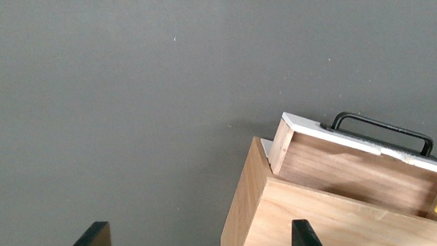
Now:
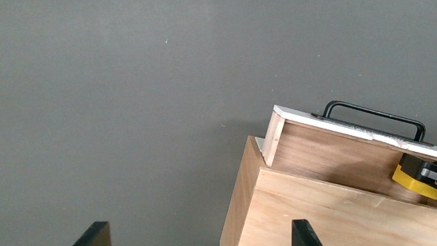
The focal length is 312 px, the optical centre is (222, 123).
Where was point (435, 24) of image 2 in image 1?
out of view
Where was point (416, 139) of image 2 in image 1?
[423, 153]
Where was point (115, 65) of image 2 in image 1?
[122, 61]
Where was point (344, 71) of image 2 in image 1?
[354, 76]
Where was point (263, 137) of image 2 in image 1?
[269, 140]
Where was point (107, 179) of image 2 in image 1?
[111, 174]
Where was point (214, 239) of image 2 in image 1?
[215, 235]
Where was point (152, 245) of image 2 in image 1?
[155, 238]
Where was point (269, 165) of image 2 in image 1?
[276, 174]
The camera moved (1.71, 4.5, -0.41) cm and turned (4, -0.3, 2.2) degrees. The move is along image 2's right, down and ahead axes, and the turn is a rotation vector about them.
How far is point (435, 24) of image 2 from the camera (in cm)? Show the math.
Same point in image 1: out of view, so can't triangulate
Estimated depth: about 61.2 cm
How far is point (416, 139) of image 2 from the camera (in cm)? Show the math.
Same point in image 1: (423, 153)
Lens distortion: small
With the camera's turn undone = (423, 153) rotated by (-4, 0.3, -2.2) degrees = (428, 167)
Disparity in y = 167 - 139 = 28 px
Pixels from centre = 167 - 123 = 44 px
Depth = (focal length * move down - pixels from centre * move ahead) / disparity = (312 * 4.5 - 44 * (-0.41)) / 28 = (1404 - (-18.04)) / 28 = 1422.04 / 28 = 50.8 cm
